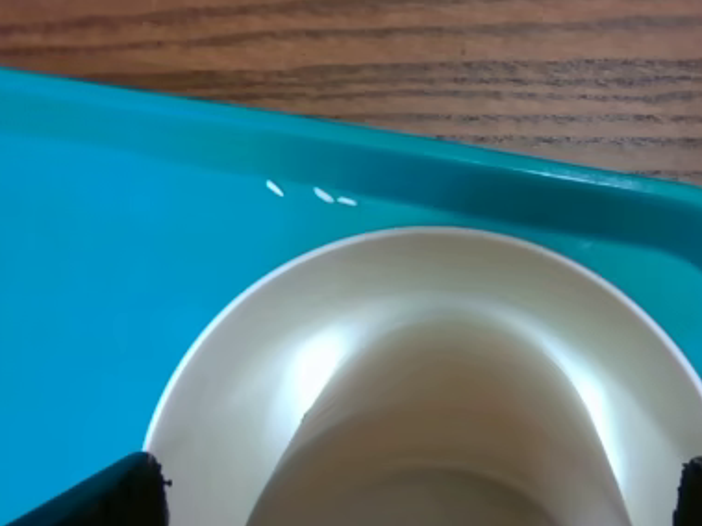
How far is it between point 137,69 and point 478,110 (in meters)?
0.102

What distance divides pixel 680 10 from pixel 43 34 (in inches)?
7.35

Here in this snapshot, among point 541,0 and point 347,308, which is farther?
point 541,0

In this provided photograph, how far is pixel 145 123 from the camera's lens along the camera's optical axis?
0.574 feet

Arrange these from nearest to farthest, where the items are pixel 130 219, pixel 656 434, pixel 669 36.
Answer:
pixel 656 434, pixel 669 36, pixel 130 219

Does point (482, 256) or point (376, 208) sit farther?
point (376, 208)

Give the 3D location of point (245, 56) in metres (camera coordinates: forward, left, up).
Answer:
(0.180, 0.030, 0.060)

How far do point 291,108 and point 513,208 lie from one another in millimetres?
70

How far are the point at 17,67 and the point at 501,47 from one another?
5.74 inches

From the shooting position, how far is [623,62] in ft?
0.518

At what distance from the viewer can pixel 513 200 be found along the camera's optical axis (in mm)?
154

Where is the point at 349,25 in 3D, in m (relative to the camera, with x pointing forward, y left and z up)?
(0.174, 0.000, 0.068)

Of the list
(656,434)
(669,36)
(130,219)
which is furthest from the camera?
(130,219)

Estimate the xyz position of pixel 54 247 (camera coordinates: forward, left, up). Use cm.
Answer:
(18.6, 8.6, 0.5)

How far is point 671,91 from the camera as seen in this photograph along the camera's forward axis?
6.10 inches

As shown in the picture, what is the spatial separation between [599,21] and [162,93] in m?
0.128

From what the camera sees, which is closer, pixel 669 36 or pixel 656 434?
pixel 656 434

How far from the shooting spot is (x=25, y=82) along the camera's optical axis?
0.175 m

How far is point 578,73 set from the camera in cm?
16.0

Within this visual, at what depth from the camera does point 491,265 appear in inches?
4.71

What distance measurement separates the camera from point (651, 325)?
4.27 inches

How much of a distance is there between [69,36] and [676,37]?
177 mm

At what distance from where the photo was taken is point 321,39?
0.576 feet
